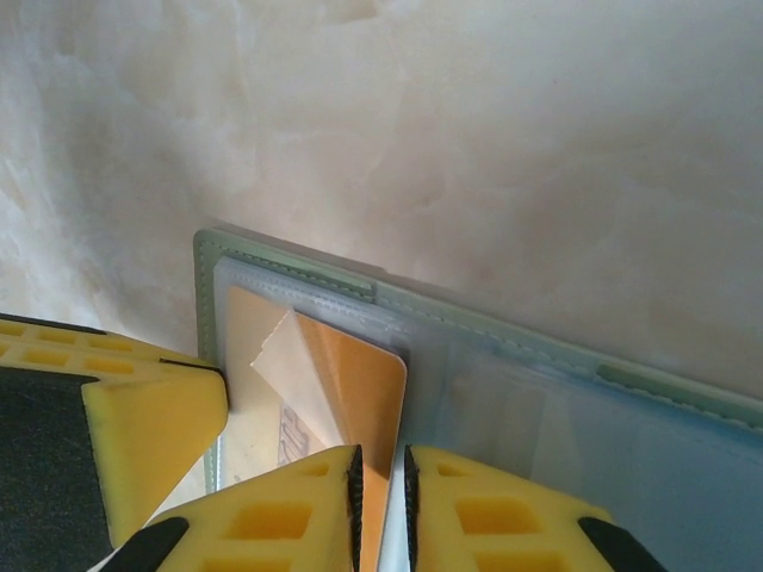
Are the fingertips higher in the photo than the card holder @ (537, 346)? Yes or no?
No.
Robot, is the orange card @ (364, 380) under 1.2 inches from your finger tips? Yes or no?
Yes.
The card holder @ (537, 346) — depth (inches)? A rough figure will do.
Around 3 inches.
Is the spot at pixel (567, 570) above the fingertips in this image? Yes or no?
No.
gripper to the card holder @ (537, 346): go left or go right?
Right.
